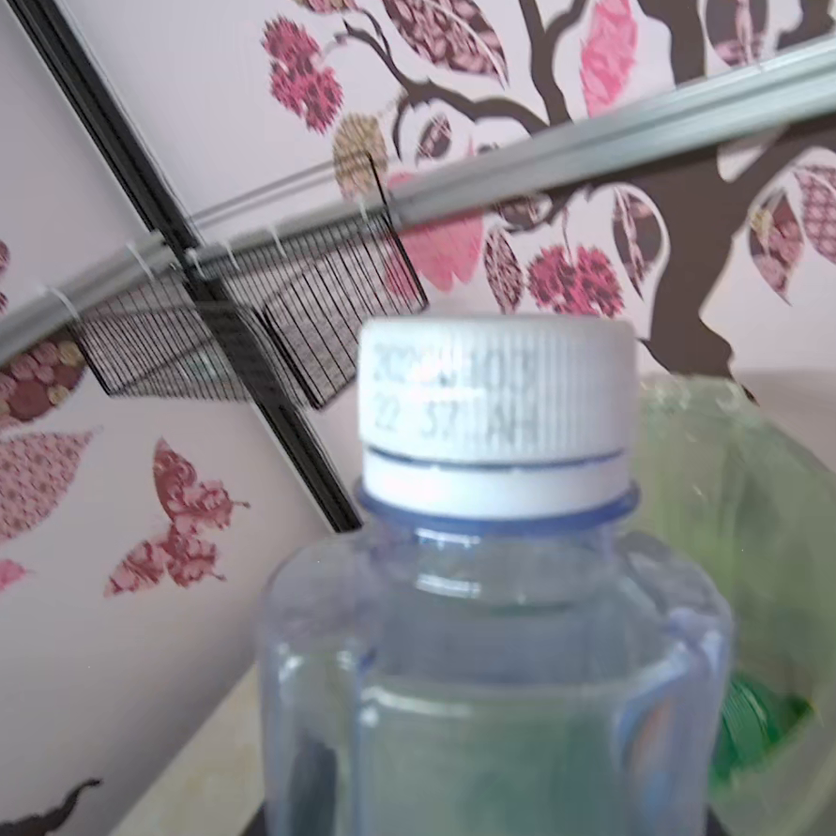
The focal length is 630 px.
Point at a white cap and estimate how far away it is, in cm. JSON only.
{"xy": [495, 401], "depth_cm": 7.0}
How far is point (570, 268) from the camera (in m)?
0.511
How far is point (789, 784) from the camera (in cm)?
19.4
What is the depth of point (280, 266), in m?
0.664
